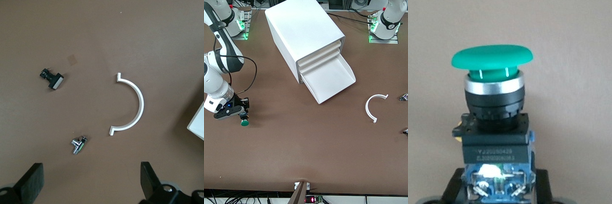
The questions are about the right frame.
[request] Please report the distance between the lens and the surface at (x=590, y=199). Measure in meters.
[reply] 0.284m
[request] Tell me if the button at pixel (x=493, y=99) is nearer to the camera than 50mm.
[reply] no
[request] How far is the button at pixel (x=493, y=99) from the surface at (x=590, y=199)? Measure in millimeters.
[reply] 206mm
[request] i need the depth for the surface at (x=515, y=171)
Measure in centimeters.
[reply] 13.7cm
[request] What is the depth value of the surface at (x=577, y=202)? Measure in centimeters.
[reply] 28.5cm
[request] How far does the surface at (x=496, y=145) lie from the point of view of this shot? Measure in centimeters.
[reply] 13.2cm
